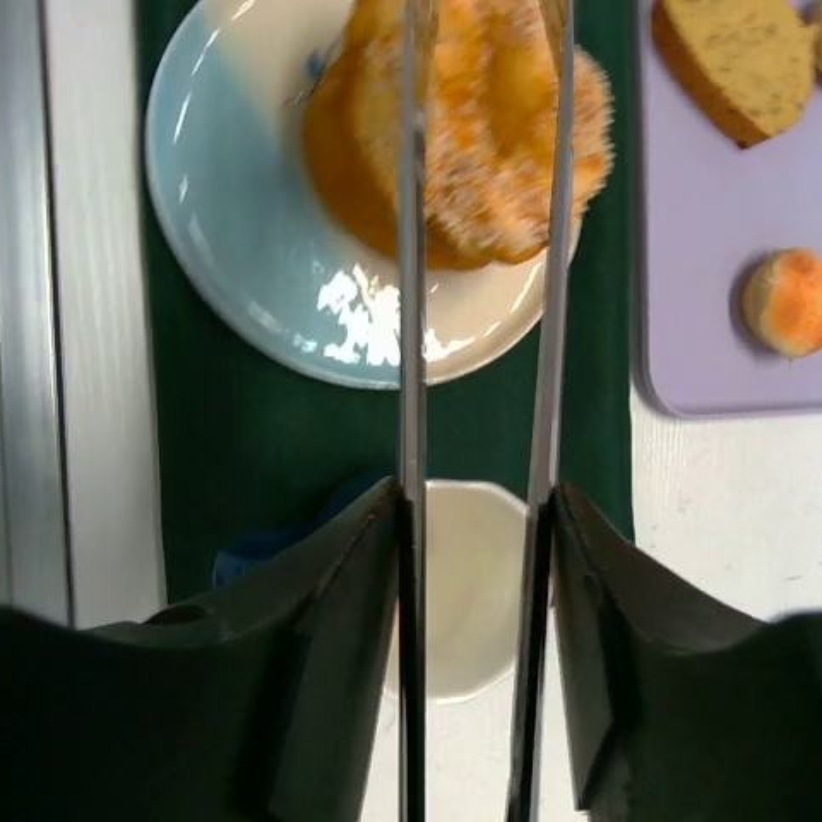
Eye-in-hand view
### In the direction the gripper is pointing, how far off is the small smooth orange bun @ 792,295? [cm] Roughly is fine.
24 cm.

### Distance between end-effector fingertips and the bread @ 738,55? [cm] Roughly is fine.
37 cm.

### Is the small smooth orange bun @ 792,295 rightward of where the gripper currently is? Write 1 for yes and 0 for no.
1

